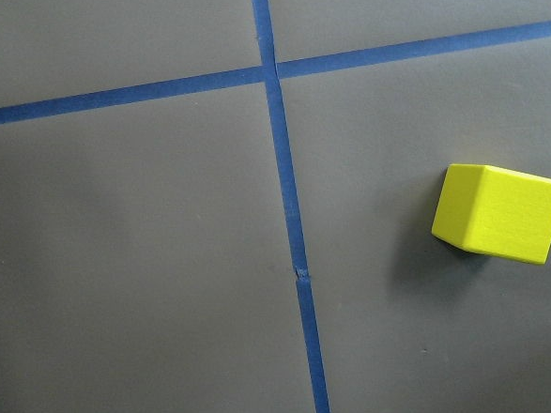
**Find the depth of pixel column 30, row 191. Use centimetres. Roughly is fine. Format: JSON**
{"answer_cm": 28}

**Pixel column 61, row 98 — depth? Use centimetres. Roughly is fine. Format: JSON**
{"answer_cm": 28}

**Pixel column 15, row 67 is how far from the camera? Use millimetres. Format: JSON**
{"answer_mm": 272}

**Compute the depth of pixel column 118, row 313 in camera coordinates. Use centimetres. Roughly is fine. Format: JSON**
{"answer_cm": 29}

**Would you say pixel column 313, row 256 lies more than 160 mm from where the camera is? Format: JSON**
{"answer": true}

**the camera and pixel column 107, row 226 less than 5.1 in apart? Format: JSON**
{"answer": false}

